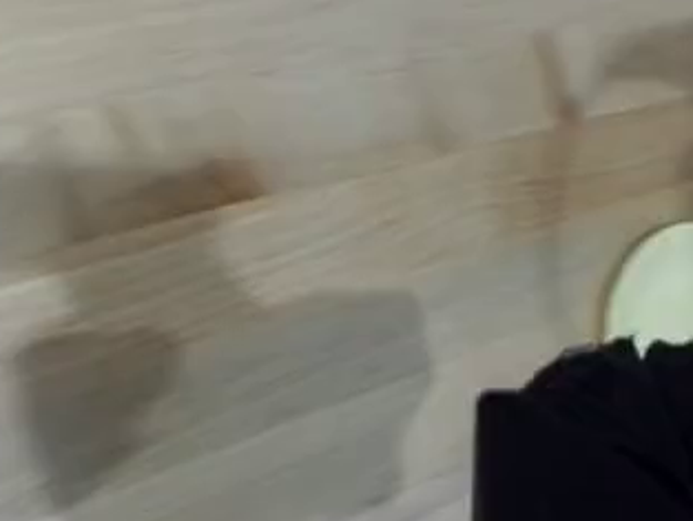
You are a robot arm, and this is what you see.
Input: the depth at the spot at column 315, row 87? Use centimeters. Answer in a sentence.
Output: The camera sees the spot at column 315, row 87 at a depth of 34.6 cm.
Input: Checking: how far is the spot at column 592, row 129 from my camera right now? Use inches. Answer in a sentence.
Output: The depth of the spot at column 592, row 129 is 15.7 in.
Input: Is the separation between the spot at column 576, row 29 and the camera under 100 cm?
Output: Yes
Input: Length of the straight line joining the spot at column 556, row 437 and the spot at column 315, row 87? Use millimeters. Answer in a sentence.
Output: Measured in 3D, the distance from the spot at column 556, row 437 to the spot at column 315, row 87 is 230 mm.
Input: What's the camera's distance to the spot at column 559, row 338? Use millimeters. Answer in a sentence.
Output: The estimated depth of the spot at column 559, row 338 from the camera is 391 mm.
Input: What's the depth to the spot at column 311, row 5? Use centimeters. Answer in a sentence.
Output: The z-distance from the camera to the spot at column 311, row 5 is 34.6 cm.
